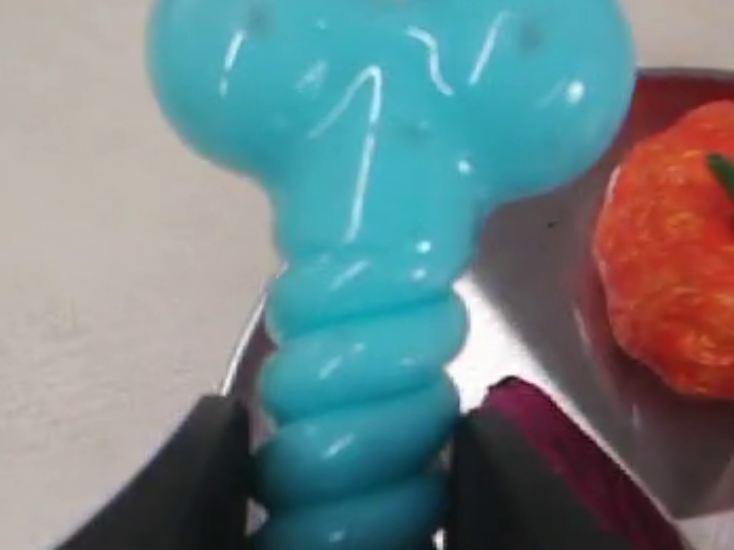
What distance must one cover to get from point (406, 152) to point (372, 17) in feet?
0.055

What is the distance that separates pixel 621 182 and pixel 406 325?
18.5cm

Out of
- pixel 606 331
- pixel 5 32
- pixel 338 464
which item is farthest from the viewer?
pixel 5 32

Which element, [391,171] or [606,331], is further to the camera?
[606,331]

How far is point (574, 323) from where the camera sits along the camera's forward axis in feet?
1.010

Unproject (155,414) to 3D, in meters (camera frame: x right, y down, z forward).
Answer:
(-0.064, 0.042, 0.313)

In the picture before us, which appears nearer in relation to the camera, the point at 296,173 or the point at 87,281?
the point at 296,173

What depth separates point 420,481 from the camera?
0.381 ft

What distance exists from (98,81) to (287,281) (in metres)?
0.247

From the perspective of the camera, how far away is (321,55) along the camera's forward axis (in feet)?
0.385

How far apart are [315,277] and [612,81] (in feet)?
0.135

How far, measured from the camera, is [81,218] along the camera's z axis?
13.06 inches

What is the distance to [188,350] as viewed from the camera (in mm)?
317

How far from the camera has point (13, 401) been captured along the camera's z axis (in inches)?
12.48

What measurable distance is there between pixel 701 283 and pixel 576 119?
156 millimetres

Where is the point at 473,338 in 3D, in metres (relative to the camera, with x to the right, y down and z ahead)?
(0.031, 0.019, 0.309)

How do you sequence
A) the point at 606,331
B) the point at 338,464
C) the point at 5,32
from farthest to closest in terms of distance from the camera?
the point at 5,32 > the point at 606,331 > the point at 338,464

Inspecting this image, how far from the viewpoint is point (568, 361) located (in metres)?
0.305

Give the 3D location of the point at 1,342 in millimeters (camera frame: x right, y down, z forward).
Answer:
(-114, 21, 322)

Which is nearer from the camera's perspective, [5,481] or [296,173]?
[296,173]

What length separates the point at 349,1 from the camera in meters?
0.120

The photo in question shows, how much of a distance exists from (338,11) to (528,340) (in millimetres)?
202

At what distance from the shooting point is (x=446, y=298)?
0.121 m
